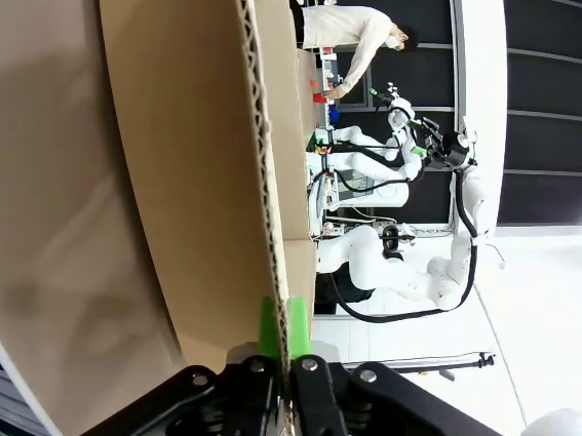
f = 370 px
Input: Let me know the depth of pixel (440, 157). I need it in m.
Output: approx. 0.926 m
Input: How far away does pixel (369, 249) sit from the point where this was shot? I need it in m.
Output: approx. 1.190 m
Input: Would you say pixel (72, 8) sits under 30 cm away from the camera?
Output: yes
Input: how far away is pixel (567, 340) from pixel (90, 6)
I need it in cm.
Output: approx. 427.6 cm
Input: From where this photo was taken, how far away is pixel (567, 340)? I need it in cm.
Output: approx. 293.0 cm
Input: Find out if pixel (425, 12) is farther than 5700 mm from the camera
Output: no
